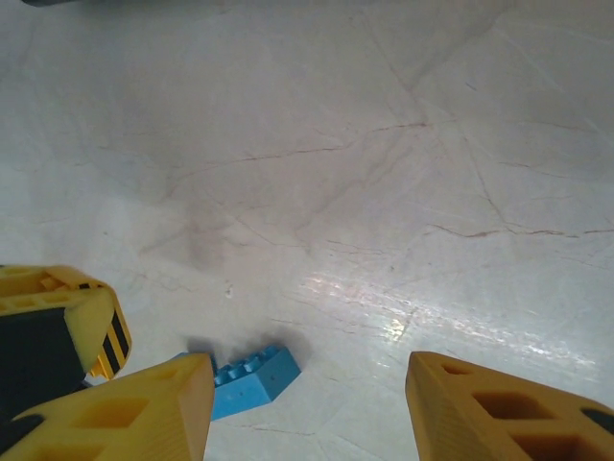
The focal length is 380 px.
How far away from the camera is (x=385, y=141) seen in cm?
17.5

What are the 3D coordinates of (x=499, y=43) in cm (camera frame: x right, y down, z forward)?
(7.5, -7.2, 14.3)

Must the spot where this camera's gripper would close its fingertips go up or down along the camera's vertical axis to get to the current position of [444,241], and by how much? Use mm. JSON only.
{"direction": "up", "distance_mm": 31}

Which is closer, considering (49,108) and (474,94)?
(474,94)

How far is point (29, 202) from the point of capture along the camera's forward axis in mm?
373

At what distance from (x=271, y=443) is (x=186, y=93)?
242 mm

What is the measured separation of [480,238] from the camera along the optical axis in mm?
162

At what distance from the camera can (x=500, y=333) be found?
16.7 cm

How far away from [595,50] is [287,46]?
12.8cm

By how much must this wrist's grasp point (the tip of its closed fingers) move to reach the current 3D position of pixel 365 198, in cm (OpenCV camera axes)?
(2.9, -5.2, 9.4)

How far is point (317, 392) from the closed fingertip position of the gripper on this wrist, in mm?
152

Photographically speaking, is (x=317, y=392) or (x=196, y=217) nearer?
(x=317, y=392)

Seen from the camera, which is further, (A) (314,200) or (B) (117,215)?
(B) (117,215)

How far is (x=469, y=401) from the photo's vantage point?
0.218ft

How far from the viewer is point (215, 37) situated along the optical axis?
0.212 m

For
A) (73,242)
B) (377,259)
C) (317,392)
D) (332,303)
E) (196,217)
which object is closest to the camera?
(377,259)

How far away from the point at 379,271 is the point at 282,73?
0.371 feet

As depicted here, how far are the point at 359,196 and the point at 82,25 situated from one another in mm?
243

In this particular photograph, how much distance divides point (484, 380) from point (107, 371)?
19.7 centimetres

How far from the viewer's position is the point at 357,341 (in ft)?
0.681

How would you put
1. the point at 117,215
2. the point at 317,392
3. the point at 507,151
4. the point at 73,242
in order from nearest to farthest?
the point at 507,151
the point at 317,392
the point at 117,215
the point at 73,242

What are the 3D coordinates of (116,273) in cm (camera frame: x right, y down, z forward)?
(-15.8, 3.5, 31.9)

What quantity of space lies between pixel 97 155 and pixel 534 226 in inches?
11.81

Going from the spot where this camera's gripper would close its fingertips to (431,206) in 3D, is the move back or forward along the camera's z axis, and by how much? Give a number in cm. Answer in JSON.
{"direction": "forward", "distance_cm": 7.8}

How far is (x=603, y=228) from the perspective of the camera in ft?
0.456

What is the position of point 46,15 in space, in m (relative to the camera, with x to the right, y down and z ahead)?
(-0.199, -0.168, 0.290)

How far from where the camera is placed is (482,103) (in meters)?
0.151
